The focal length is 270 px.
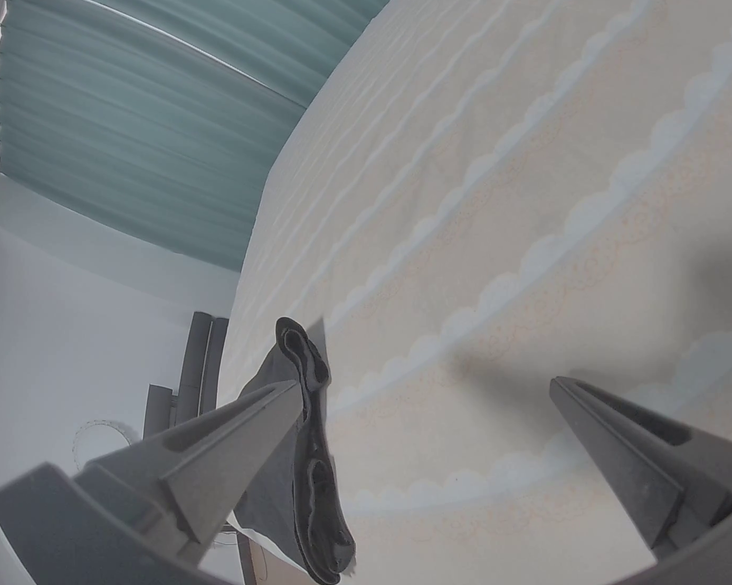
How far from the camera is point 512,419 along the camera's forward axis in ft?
0.342

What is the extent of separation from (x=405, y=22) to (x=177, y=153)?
1775 mm

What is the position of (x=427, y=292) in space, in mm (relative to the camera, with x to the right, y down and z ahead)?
(38, 0, 166)

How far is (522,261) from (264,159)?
1.898 metres

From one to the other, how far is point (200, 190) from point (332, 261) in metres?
1.998

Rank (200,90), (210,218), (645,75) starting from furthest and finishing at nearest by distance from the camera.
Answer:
1. (210,218)
2. (200,90)
3. (645,75)

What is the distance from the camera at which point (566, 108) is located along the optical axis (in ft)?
0.336

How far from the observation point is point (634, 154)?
0.072 m

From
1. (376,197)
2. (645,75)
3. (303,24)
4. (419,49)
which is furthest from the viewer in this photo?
(303,24)

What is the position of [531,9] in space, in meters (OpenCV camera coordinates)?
(0.131, -0.239, 0.127)

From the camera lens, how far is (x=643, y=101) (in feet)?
0.216

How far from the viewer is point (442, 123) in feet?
0.637

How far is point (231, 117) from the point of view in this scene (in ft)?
4.514

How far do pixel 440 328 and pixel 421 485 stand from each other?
0.291ft

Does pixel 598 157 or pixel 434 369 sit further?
pixel 434 369

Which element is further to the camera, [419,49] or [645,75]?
[419,49]

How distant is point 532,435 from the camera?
95 millimetres

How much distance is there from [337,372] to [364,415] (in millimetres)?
53

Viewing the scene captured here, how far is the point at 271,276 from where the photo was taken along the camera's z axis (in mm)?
517

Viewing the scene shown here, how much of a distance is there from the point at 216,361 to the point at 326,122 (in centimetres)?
199.7

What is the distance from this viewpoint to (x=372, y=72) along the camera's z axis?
0.423m

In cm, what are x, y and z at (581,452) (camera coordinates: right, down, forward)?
(7.6, 6.4, 7.6)

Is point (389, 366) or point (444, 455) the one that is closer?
point (444, 455)
